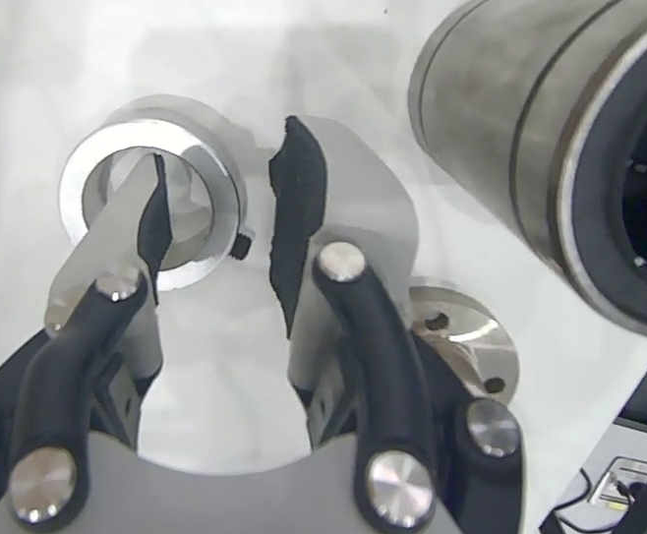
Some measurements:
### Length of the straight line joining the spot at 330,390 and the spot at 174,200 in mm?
Around 75 millimetres, point to point.

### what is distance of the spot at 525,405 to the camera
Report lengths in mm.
The depth is 175 millimetres.

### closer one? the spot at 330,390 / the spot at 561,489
The spot at 330,390 is closer to the camera.

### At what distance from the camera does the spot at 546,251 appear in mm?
The depth is 71 millimetres.

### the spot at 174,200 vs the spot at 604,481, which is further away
The spot at 604,481 is the farther one.

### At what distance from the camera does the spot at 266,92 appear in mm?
Close to 119 millimetres.

